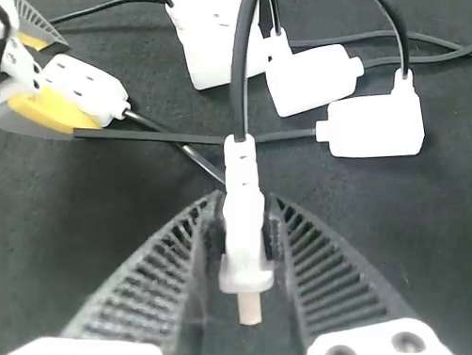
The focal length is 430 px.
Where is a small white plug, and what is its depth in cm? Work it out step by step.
Location: (99, 95)
Opposite edges: (50, 60), (123, 112)
Span in pixels = √((123 − 50)² + (112 − 60)²) = 90 px
Actual span ≈ 5.6 cm
Depth = focal length × actual span / span in pixels = 430 × 5.6 / 90 = 26.8 cm
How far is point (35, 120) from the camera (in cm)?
21.9
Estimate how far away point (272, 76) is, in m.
0.26
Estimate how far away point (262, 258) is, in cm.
12.4
